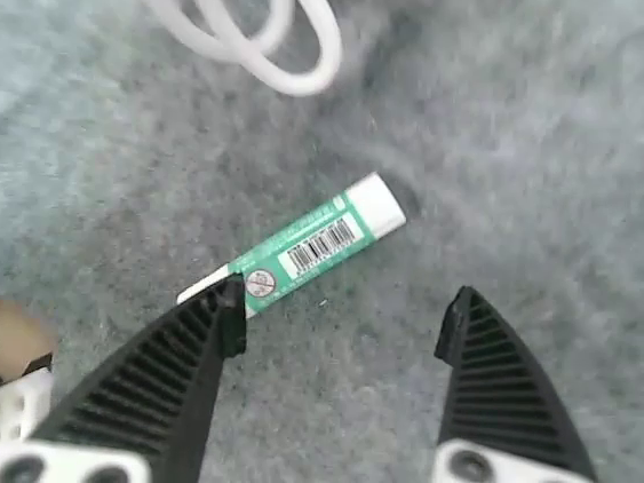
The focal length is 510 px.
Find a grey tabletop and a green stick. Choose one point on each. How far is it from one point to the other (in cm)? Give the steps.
Grey tabletop: at (507, 104), depth ≈ 18.1 cm
Green stick: at (300, 245), depth ≈ 17.2 cm
Offset in the image plane ≈ 8.8 cm
Depth offset = 18.1 - 17.2 = 0.9 cm
Straight-line distance = √(offset in the image plane² + depth offset²) = √(8.8² + 0.9²) = 8.8 cm
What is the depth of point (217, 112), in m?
0.199
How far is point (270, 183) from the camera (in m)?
0.194
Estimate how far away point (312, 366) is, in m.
0.187
